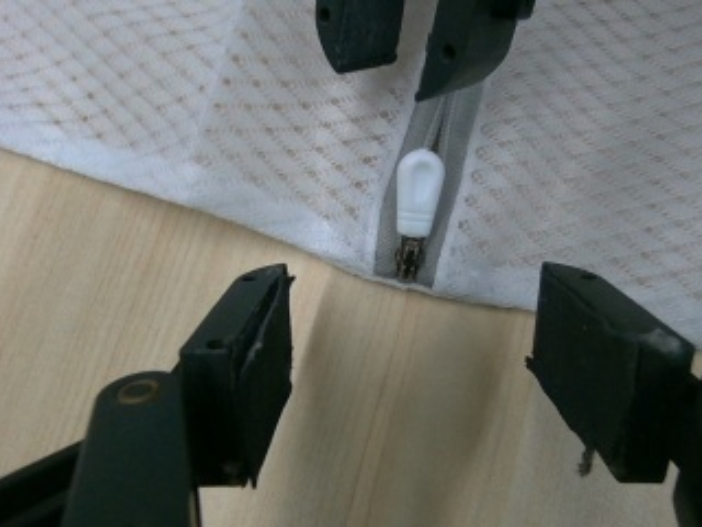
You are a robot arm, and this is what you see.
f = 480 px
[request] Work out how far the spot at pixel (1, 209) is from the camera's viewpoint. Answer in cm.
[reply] 14.2 cm
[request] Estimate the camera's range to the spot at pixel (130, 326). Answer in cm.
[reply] 13.1 cm
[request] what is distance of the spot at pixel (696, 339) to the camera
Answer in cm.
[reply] 11.5 cm
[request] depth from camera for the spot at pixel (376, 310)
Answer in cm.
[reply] 12.6 cm
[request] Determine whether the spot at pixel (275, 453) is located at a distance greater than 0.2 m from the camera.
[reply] No
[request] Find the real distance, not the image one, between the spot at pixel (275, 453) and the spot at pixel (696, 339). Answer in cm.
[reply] 11.0 cm
